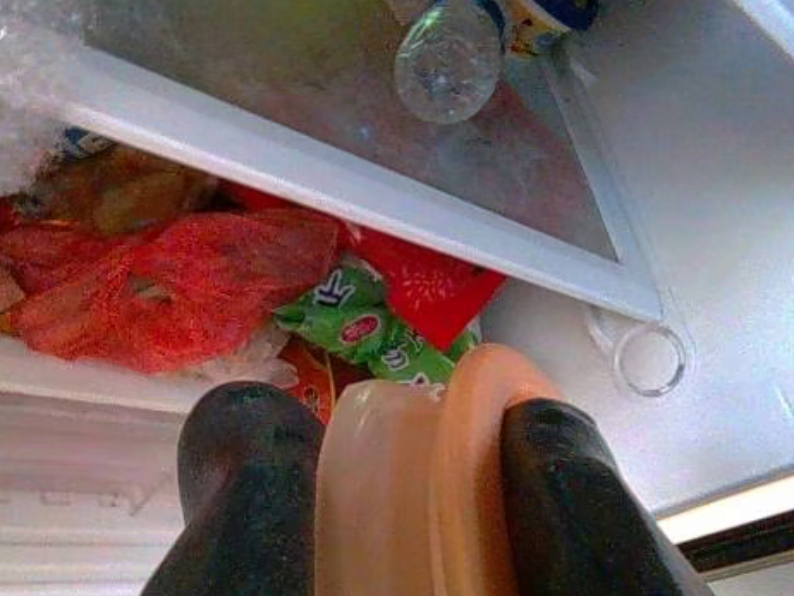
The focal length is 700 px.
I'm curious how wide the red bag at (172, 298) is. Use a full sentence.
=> The width across the red bag at (172, 298) works out to 7.7 centimeters.
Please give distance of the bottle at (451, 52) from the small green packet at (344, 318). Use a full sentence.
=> A straight line from the bottle at (451, 52) to the small green packet at (344, 318) would be 15.6 centimeters long.
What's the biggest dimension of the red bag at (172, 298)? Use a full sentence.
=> Tip to tip, the red bag at (172, 298) measures about 16.0 centimeters.
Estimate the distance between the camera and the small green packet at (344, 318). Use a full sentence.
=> The small green packet at (344, 318) has a depth from the camera of 41.9 centimeters.
